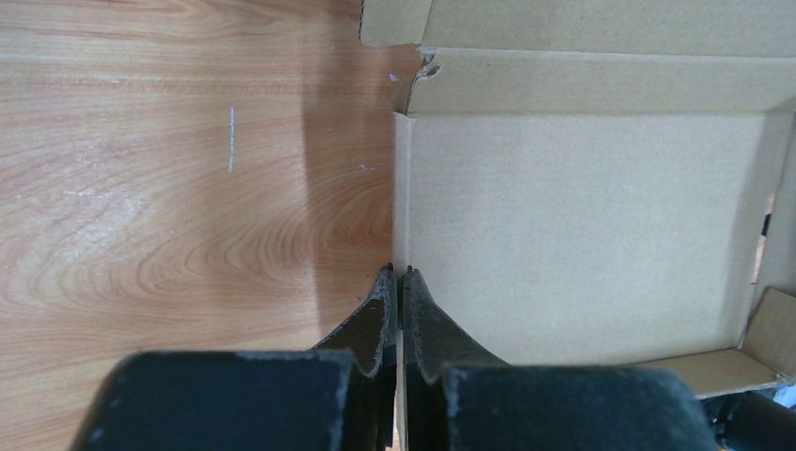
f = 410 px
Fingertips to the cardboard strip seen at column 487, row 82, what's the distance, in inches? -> 3.2 inches.
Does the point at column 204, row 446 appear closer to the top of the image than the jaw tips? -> No.
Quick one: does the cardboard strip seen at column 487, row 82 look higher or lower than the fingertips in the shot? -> Higher.
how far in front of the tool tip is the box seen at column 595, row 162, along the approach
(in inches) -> 2.2 inches.
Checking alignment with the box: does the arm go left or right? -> Right.
